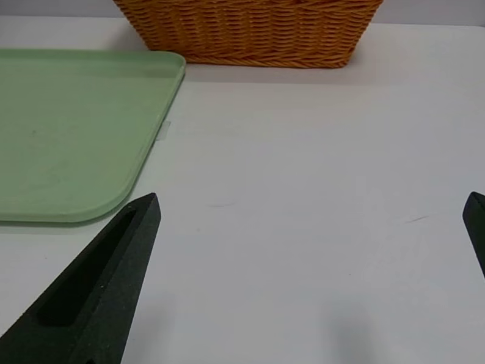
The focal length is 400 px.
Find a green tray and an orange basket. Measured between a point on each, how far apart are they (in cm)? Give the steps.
Green tray: pixel (21, 126), depth ~ 32.9 cm
Orange basket: pixel (247, 32), depth ~ 41.2 cm
Offset in the image plane ~ 21.6 cm
Depth offset = 41.2 - 32.9 = 8.3 cm
Total distance = sqrt(offset in the image plane**2 + depth offset**2) = sqrt(21.6**2 + 8.3**2) = 23.1 cm
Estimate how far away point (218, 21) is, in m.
0.401
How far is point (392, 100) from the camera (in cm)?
39.5
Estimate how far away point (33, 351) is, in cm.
7.2
